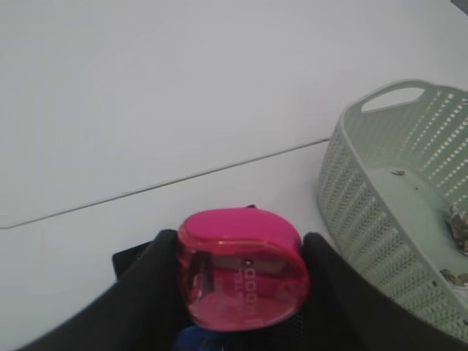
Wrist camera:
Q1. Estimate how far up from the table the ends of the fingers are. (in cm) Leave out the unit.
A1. 13.5

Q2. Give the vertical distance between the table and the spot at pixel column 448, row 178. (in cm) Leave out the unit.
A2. 1.7

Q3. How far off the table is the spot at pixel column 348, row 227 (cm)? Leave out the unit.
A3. 3.5

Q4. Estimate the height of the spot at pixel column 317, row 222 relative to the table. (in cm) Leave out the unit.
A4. 0.0

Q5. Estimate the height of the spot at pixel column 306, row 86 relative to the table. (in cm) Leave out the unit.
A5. 0.0

